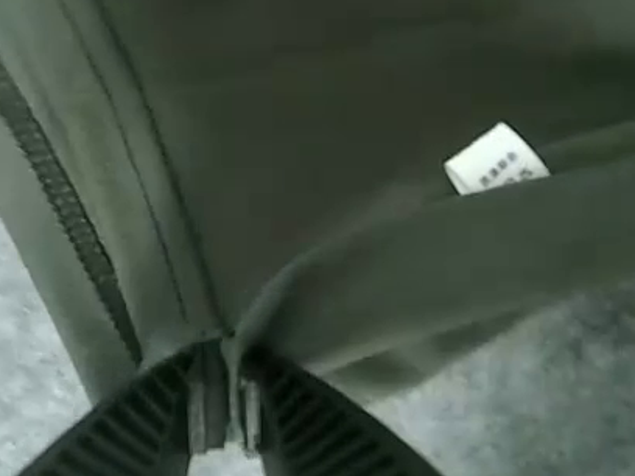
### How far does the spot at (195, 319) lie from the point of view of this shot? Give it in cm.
approximately 17.1 cm

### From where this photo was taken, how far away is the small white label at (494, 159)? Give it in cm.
approximately 16.4 cm

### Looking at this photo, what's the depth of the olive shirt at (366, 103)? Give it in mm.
approximately 161 mm

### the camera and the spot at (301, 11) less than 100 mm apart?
no

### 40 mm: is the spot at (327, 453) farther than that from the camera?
yes

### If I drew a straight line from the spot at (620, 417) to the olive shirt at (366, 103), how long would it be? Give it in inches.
approximately 4.8 in

